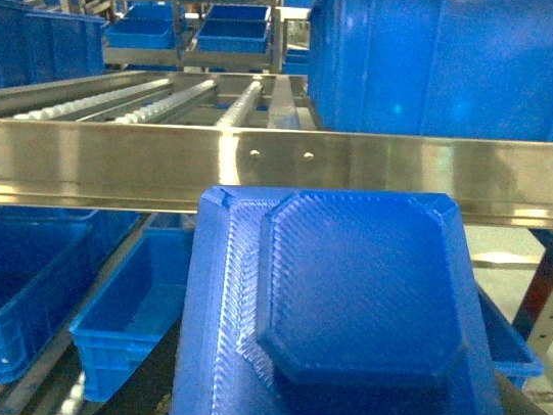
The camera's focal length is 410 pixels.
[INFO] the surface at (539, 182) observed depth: 17.3 inches.
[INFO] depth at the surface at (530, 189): 17.4 inches.
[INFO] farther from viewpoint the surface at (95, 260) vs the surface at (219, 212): The surface at (95, 260).
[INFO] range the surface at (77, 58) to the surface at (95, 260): 21.4 inches.
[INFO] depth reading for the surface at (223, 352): 2.4 inches.
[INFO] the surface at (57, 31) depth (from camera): 39.1 inches.
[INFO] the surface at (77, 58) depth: 43.1 inches.
